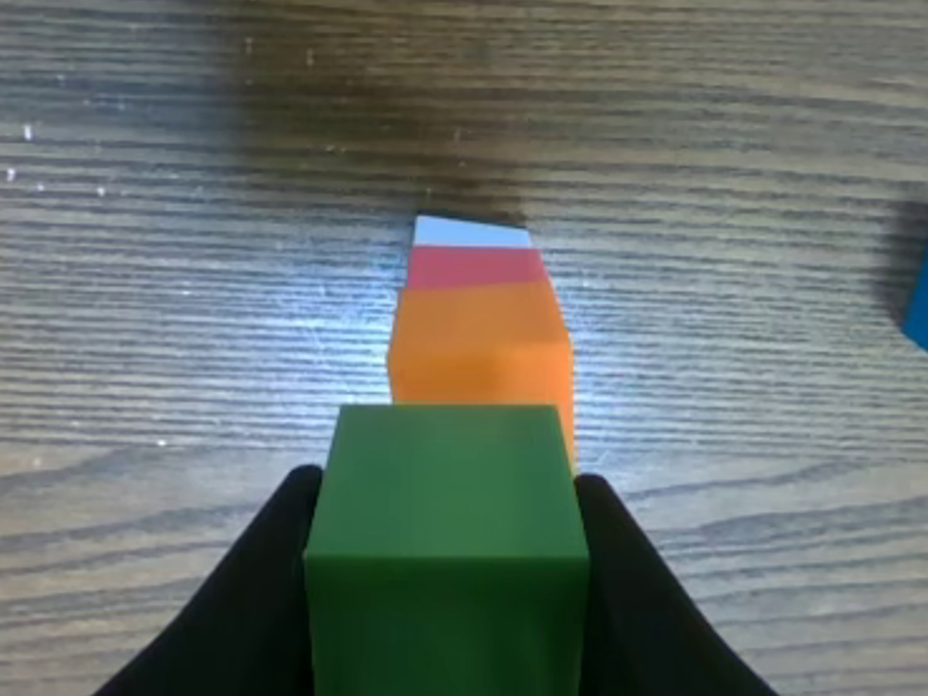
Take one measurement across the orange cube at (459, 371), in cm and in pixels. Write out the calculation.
Real size ≈ 2.6 cm
Endpoints: (391, 373), (572, 368)
Size in pixels = √((572 − 391)² + (373 − 368)²) = 181 px
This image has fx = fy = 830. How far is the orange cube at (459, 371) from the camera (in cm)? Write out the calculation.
Distance from the camera = focal length × real size / size in pixels = 830 × 2.6 / 181 = 11.9 cm
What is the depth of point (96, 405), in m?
0.204
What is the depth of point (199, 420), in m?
0.205
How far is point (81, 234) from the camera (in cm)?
19.1
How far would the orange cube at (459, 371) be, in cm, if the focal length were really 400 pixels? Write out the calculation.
Distance from the camera = focal length × real size / size in pixels = 400 × 2.6 / 181 = 5.7 cm
